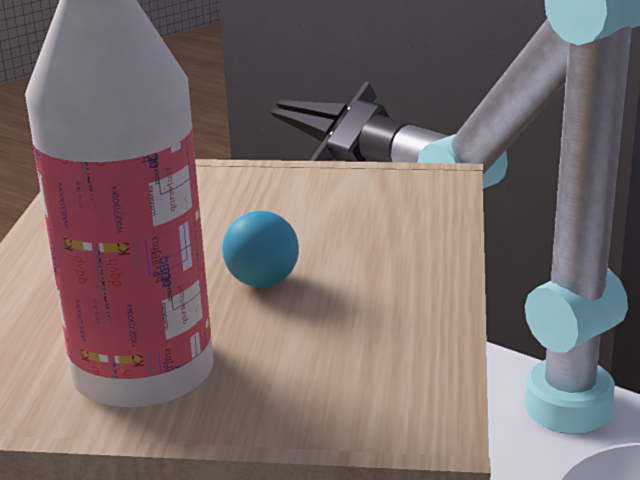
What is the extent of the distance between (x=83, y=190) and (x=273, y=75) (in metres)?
1.515

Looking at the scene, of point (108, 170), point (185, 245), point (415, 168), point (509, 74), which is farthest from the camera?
point (509, 74)

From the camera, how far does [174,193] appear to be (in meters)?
0.471

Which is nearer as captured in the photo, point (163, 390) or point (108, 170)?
point (108, 170)

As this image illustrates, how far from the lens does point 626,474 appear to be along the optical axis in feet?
3.012

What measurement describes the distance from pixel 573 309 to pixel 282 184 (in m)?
0.340

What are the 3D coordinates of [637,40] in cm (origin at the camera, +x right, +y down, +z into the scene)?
(42.3, -26.6, 152.6)

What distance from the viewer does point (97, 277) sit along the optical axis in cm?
47.6

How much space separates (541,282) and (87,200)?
1391 millimetres

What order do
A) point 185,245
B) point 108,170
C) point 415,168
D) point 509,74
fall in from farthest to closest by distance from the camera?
point 509,74 > point 415,168 > point 185,245 > point 108,170

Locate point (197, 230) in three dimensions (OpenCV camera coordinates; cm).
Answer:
(-5.3, -0.4, 49.5)

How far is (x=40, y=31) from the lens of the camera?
379.9 centimetres

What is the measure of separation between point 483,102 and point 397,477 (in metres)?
0.601

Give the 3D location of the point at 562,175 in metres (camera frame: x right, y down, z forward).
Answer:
(0.194, -0.052, 0.916)

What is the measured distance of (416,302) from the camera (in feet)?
1.894

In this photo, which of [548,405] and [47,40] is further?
[548,405]

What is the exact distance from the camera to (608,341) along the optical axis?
5.723 feet

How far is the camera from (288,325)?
56.2cm

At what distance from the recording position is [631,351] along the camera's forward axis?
182.2 centimetres

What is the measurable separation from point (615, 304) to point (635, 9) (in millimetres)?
258

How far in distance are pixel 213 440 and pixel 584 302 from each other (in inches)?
21.12

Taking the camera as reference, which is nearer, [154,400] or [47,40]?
[47,40]

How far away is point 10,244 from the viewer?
0.649 metres
